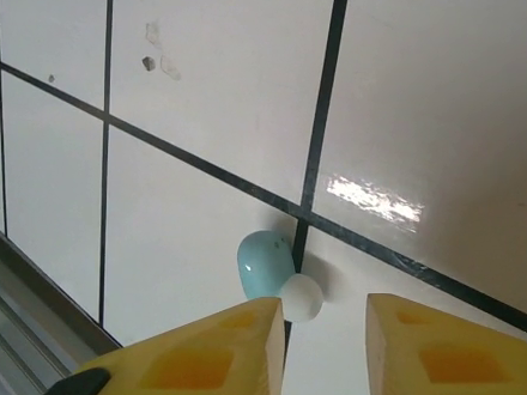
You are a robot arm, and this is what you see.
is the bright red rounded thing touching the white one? it's pale blue, not red
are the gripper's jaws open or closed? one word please open
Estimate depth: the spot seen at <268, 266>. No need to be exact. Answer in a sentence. The range from the camera to the spot seen at <268, 266> is 13 cm.
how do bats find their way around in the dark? most bats make high-pitched calls and listen for the echoes.
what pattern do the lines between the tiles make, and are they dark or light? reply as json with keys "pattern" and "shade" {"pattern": "grid", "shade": "dark"}
